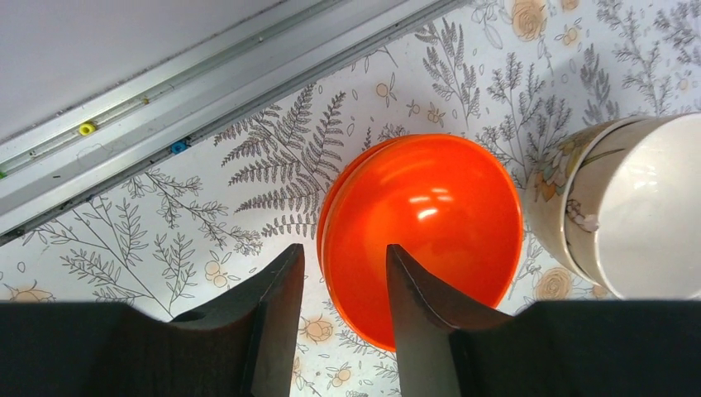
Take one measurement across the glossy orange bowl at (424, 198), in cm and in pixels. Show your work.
Physical size: about 10.7 cm
Edge pixels: (324, 275), (515, 192)
Apparent size = sqrt((515 - 324)^2 + (275 - 192)^2) = 208 px
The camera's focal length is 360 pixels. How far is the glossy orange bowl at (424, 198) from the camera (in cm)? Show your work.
Depth = focal length * physical size / apparent size = 360 * 10.7 / 208 = 18.5 cm
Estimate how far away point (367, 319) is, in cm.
18.3
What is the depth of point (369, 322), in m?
0.18
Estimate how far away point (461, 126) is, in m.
0.26
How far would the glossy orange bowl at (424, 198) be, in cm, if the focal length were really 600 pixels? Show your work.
Depth = focal length * physical size / apparent size = 600 * 10.7 / 208 = 30.9 cm
